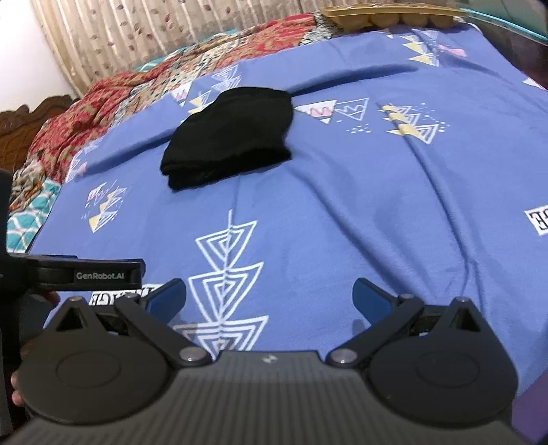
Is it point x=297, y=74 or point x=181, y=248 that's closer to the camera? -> point x=181, y=248
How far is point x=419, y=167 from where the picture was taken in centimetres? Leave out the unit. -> 24.6
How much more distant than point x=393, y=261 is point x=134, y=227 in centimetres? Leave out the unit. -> 19.8
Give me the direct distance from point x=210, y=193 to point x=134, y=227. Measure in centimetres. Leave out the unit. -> 14.4
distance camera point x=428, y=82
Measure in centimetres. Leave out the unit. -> 37.5
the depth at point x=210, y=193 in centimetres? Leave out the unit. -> 35.8
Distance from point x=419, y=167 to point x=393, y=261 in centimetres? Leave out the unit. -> 13.7
